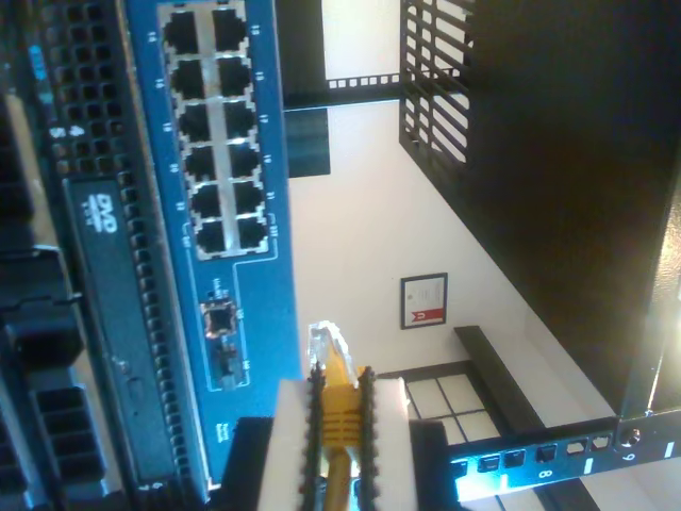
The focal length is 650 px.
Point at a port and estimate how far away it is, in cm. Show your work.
Position in the image: (235, 75)
Edge pixels: (232, 58), (237, 95)
Size in the image = √((237 - 232)² + (95 - 58)²) = 37 px
Physical size ≈ 1.1 cm
Depth = focal length × physical size / size in the image = 650 × 1.1 / 37 = 19.3 cm
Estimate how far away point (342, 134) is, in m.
2.783
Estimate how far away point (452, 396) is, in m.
3.205
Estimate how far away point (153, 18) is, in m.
0.192
